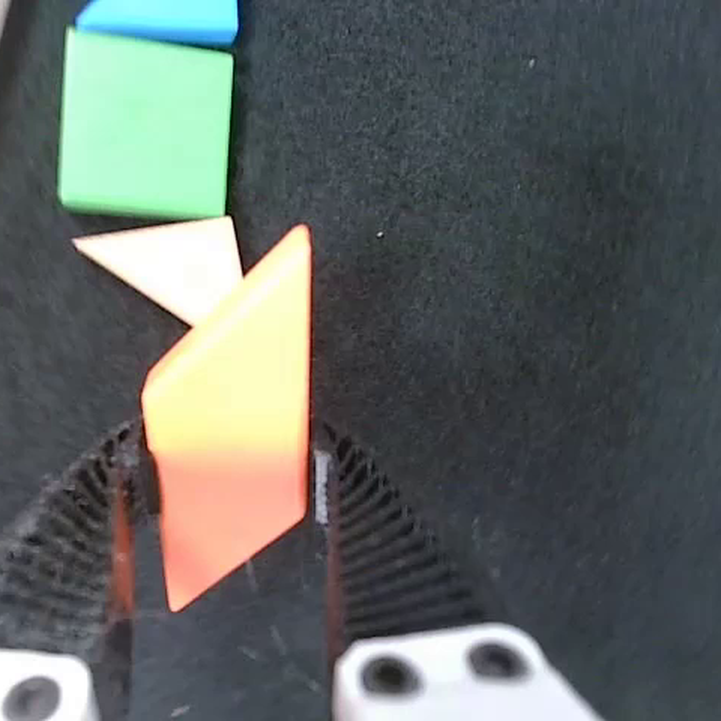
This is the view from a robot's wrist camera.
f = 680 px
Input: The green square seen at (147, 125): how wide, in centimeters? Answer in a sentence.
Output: My estimate is 3.6 centimetres.
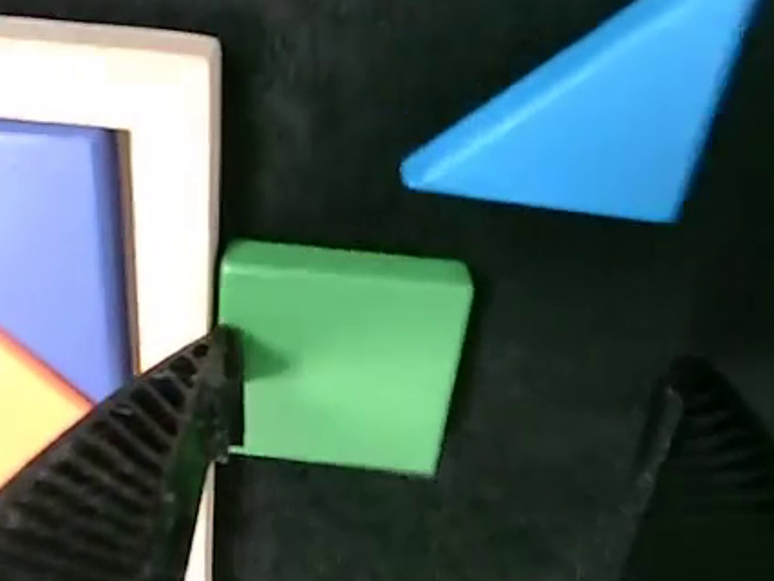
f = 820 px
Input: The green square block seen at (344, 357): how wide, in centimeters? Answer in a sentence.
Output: My estimate is 3.2 centimetres.
